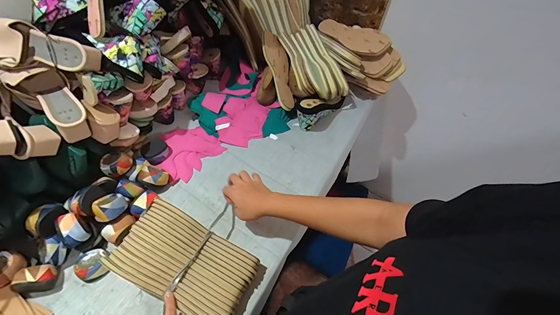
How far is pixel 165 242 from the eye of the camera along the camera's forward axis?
0.508m

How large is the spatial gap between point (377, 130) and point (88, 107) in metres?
0.994

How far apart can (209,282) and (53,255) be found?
310mm

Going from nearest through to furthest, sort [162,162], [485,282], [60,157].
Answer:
[485,282] < [60,157] < [162,162]

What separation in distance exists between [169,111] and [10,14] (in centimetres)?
34.6

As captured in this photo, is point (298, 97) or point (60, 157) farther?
point (298, 97)

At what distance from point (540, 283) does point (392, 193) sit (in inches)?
50.12

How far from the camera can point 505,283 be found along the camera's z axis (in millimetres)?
172

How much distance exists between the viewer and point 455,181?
3.797 feet

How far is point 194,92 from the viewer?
0.841 m

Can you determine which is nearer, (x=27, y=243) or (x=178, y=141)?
(x=27, y=243)

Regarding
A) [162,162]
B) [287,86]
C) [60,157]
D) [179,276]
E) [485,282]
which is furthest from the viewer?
[287,86]

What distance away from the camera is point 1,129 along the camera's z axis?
455mm

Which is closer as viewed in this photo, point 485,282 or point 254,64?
point 485,282

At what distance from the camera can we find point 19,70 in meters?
0.515

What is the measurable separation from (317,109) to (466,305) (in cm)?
58.9

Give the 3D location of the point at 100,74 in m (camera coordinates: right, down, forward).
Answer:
(-0.357, -0.164, 0.554)

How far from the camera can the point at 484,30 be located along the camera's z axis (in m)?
0.463

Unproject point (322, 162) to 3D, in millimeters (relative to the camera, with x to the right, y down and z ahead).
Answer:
(109, 12, 722)

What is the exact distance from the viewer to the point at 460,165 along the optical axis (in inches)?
41.89

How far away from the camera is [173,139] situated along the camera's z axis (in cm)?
74.1

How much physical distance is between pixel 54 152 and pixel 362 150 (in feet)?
3.545

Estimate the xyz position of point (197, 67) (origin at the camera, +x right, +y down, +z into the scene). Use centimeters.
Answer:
(-23.9, -25.9, 80.0)
